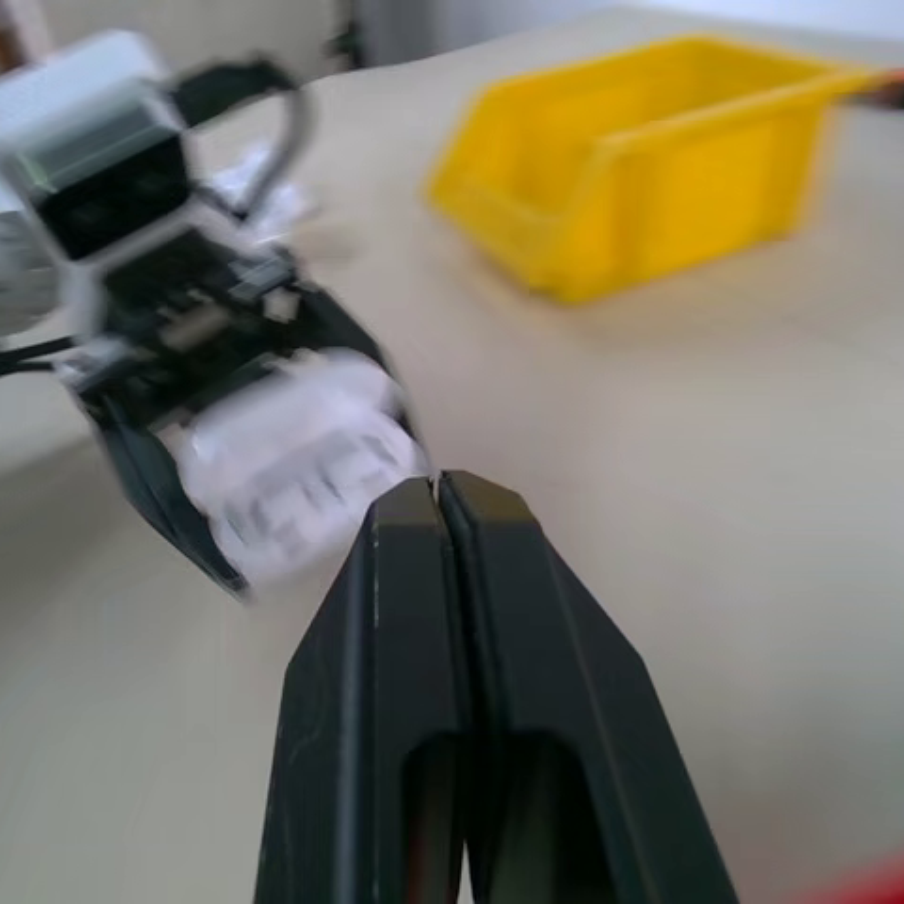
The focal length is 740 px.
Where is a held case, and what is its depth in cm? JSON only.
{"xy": [300, 471], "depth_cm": 17.0}
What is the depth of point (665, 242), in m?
0.350
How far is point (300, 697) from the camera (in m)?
0.062
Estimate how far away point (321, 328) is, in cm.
21.6
